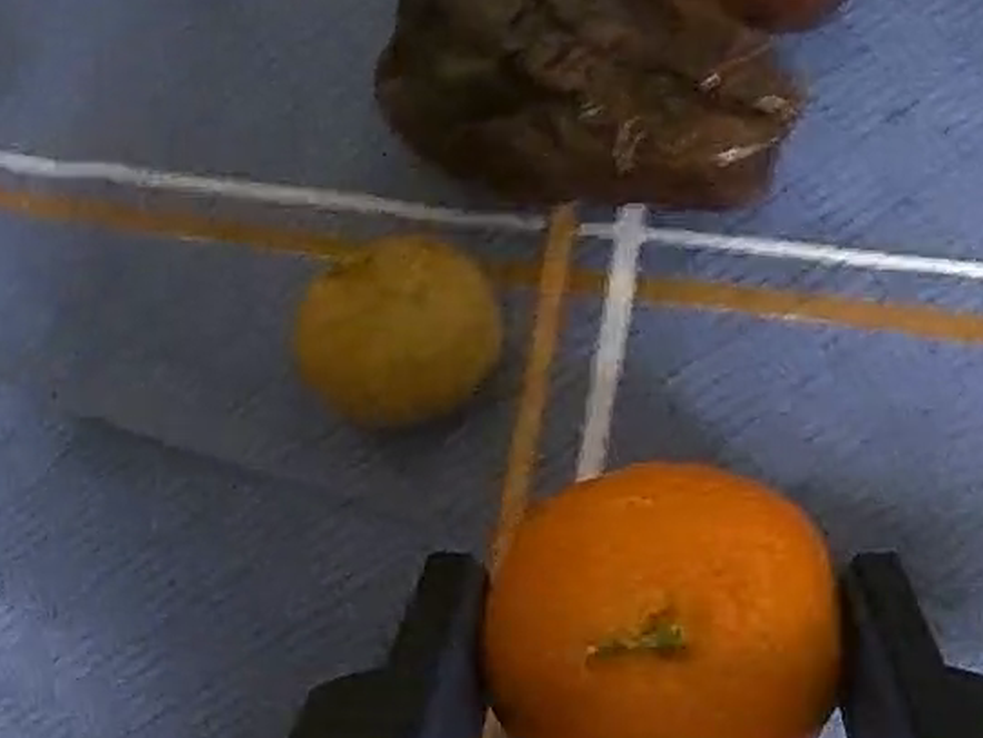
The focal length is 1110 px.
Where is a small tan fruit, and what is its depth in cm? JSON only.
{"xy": [396, 329], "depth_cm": 14.0}
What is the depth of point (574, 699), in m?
0.10
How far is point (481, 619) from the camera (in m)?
0.11
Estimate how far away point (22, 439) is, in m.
0.17
